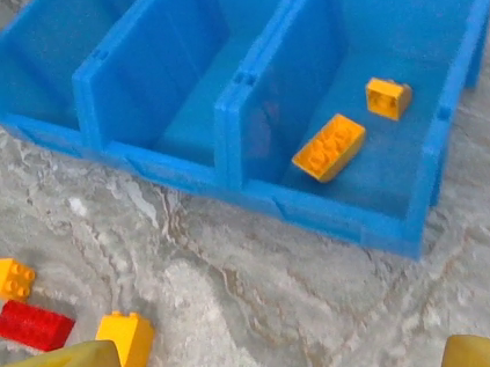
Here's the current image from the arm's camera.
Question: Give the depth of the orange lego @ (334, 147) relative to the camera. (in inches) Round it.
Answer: 16 inches

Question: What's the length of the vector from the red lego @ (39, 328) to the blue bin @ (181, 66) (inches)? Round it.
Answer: 11 inches

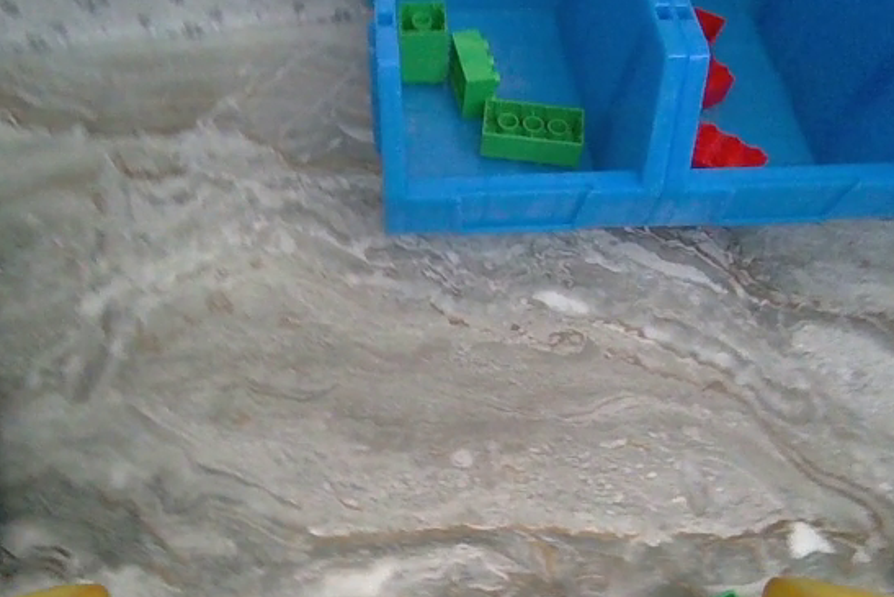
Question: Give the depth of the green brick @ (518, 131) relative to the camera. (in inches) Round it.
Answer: 16 inches

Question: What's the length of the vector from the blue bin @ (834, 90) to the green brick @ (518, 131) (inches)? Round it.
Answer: 8 inches

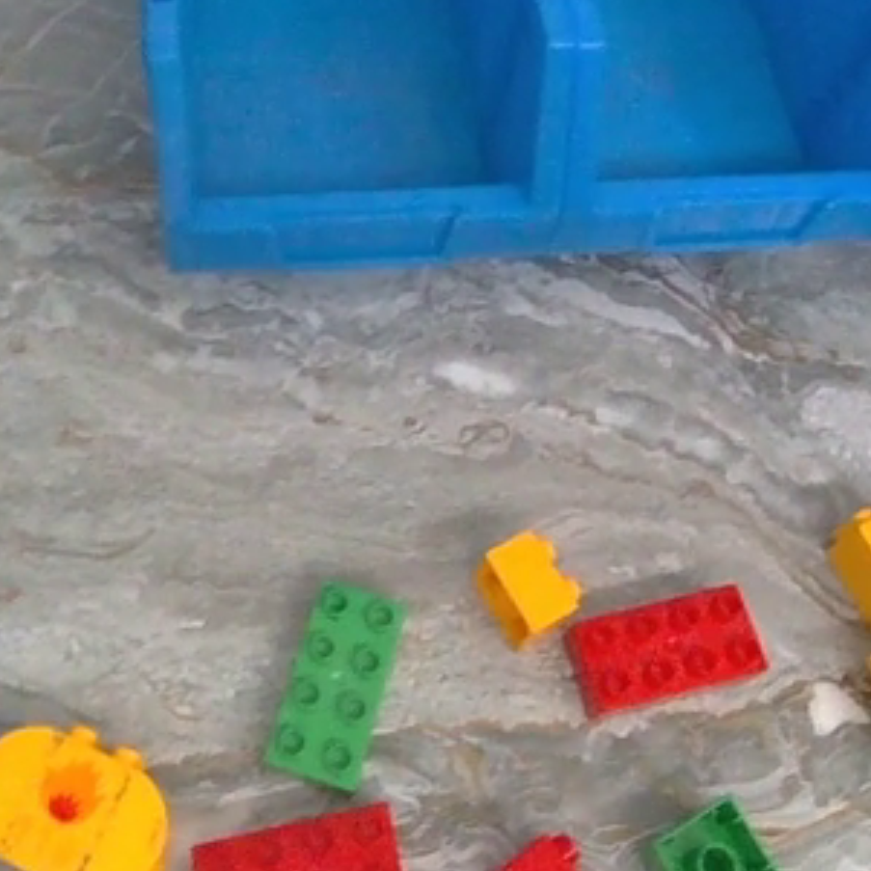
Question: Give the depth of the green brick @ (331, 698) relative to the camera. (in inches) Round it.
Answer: 15 inches

